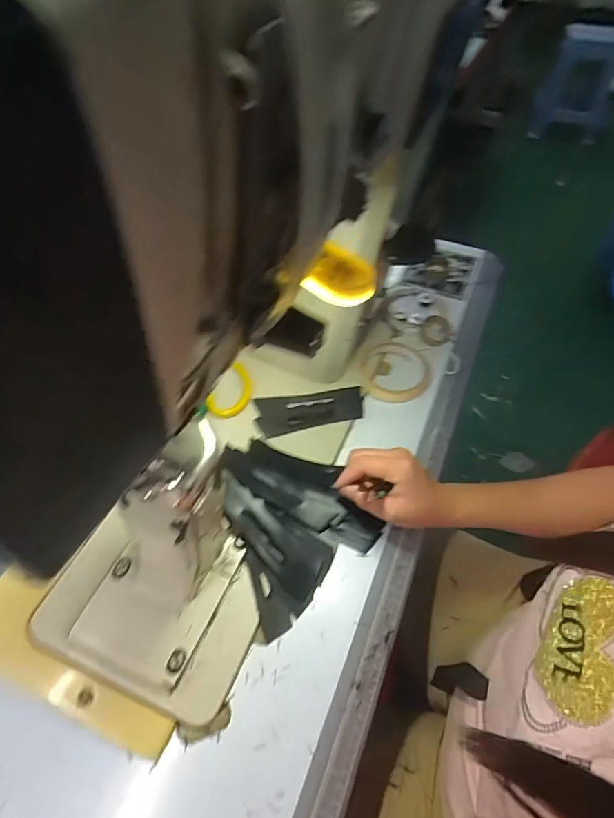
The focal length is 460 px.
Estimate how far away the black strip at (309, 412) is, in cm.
55.0
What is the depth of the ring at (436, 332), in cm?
63.2
